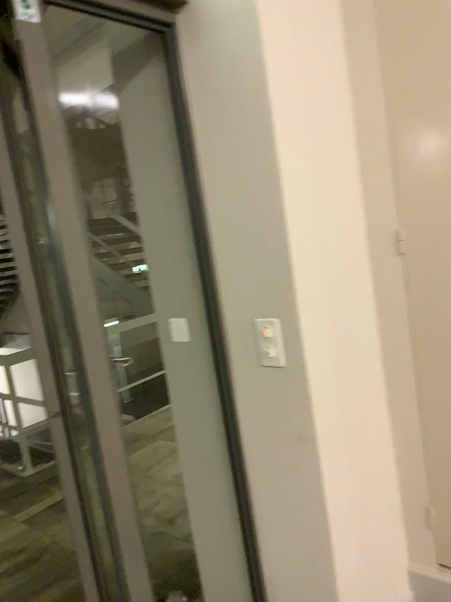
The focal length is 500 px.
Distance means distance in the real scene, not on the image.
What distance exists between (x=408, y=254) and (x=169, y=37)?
3.27 feet

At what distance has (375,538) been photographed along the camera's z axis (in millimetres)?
1554

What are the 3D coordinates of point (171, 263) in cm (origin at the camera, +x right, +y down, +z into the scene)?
(-18, -10, 168)

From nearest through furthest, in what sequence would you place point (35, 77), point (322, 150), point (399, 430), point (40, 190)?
point (35, 77) → point (40, 190) → point (322, 150) → point (399, 430)

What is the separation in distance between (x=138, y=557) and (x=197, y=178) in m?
1.06

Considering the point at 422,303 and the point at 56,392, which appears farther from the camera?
the point at 422,303

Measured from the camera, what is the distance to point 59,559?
2506 mm

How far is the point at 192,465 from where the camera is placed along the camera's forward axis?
180 centimetres

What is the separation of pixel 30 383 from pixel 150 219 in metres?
2.54

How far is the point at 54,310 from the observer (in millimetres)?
1271

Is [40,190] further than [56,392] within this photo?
No

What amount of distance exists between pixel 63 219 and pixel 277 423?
852 mm

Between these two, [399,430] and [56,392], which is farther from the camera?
[399,430]

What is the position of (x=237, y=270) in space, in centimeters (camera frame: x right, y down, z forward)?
(4, -7, 149)

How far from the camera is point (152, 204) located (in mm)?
1698

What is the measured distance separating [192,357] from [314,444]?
1.71 ft

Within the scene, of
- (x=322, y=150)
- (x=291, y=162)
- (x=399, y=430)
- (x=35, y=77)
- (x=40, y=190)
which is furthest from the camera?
(x=399, y=430)

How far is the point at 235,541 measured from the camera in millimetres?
1742

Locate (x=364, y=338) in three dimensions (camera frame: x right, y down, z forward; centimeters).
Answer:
(44, 14, 157)

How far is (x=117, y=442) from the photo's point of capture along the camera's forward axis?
4.10 feet

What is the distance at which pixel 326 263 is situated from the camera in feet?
4.59

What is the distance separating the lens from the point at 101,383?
124 cm

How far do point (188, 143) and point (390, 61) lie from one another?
0.67m
